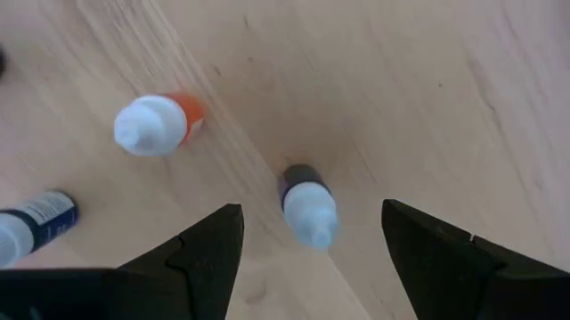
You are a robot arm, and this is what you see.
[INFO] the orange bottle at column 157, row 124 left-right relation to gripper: Left
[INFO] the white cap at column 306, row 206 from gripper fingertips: 19 millimetres
